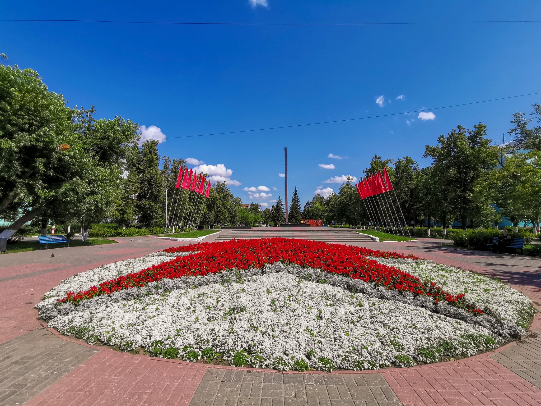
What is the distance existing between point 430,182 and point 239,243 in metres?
26.5

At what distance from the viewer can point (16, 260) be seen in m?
10.5

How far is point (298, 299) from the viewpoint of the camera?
4469 millimetres

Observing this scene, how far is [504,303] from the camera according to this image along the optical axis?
15.4 ft

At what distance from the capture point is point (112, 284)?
5.11 meters

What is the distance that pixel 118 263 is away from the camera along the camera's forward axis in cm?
804

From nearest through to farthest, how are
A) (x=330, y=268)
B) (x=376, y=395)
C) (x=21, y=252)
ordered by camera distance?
(x=376, y=395)
(x=330, y=268)
(x=21, y=252)

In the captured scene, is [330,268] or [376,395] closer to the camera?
[376,395]

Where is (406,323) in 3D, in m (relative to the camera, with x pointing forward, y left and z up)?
(3.71, -2.07, -1.82)

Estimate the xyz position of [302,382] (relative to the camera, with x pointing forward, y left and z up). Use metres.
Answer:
(2.66, -0.35, -1.95)

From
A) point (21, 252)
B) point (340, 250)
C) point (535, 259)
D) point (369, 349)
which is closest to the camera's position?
point (369, 349)

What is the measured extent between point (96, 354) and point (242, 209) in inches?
2962

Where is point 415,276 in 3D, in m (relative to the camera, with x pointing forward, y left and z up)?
(5.68, -3.36, -1.71)

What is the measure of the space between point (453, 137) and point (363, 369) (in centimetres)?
3070

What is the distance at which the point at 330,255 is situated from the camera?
681cm

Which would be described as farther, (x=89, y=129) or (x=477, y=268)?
(x=89, y=129)

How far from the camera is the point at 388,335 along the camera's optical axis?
3.43 meters

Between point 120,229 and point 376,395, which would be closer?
point 376,395

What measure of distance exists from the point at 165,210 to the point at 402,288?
118 ft

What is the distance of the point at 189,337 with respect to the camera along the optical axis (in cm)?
336

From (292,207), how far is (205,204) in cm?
2782

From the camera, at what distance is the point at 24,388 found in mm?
2535

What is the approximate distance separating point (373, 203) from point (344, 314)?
39.0 m
